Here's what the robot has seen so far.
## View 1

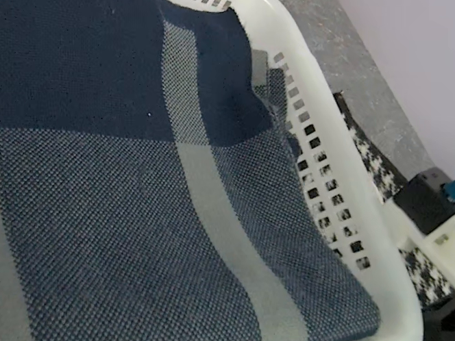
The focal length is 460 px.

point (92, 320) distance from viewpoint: 0.189m.
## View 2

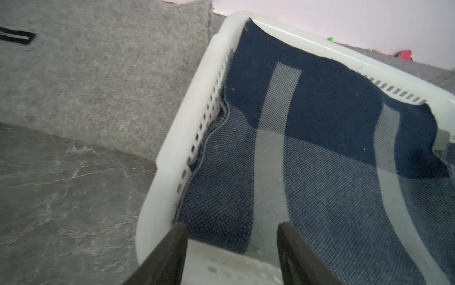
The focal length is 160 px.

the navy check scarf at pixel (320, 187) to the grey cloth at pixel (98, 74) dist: 0.280m.
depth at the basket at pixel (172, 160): 0.111m.
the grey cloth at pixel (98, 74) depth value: 0.196m.
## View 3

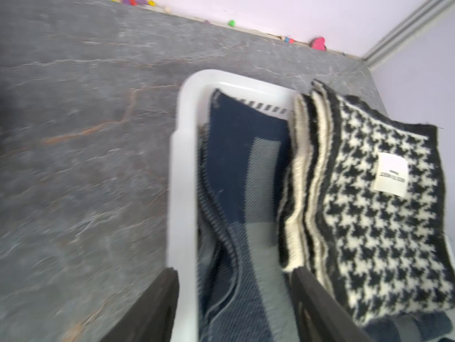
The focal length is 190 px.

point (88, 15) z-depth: 0.248m.
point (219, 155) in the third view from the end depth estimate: 0.318m.
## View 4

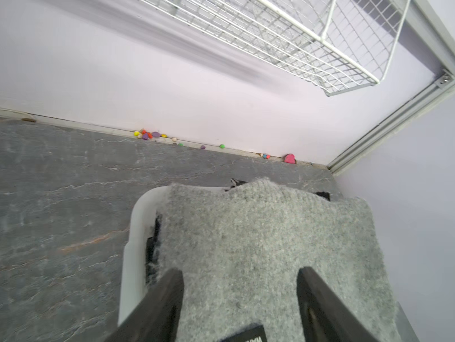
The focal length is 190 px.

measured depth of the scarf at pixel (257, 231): 0.211m.
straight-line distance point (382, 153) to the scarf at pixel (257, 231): 0.578m.
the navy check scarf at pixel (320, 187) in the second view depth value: 0.156m.
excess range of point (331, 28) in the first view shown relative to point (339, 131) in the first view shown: 0.371m.
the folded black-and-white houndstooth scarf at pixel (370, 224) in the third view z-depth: 0.203m.
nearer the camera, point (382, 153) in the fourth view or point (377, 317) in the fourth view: Point (377, 317) in the fourth view.
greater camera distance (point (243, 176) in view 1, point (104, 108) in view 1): Point (243, 176) in view 1.
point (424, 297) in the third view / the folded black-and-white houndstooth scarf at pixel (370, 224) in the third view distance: 0.092m.
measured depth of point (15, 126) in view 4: 0.308m.
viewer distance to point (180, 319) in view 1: 0.214m.
